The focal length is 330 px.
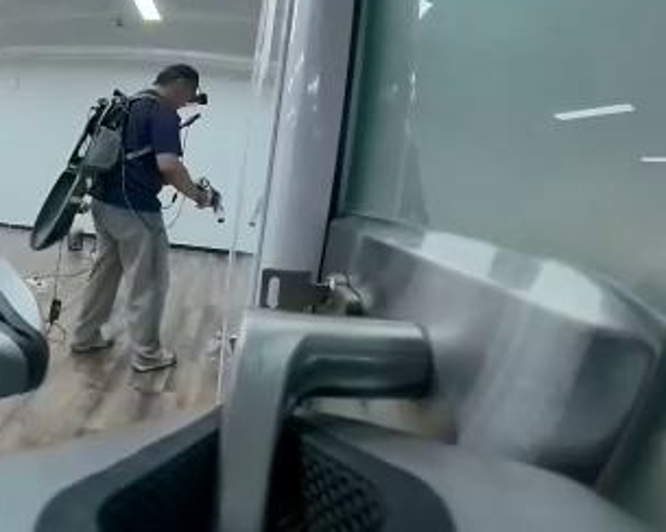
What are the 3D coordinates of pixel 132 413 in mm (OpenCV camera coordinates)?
(-966, 771, 1382)

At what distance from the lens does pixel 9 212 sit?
136.14 inches

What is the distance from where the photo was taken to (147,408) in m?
1.449

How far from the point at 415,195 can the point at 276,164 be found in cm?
10.3

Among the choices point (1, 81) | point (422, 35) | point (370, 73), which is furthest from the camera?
point (1, 81)

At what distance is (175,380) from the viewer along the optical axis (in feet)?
5.634

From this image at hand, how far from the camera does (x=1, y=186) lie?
10.886ft

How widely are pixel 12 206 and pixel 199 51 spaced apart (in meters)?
3.761

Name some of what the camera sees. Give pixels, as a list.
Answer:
- handle (324,347)

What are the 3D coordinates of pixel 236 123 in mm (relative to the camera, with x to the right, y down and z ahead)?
(-1201, -1888, 3946)

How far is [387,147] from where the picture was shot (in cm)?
17.7

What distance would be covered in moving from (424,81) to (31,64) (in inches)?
237.14

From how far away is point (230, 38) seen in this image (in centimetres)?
372.4

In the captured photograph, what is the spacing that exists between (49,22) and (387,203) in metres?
5.989

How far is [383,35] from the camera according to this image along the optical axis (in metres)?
0.178

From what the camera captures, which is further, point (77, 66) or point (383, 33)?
point (77, 66)

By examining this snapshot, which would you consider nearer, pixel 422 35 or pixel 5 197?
pixel 422 35

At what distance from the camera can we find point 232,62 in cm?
377.4
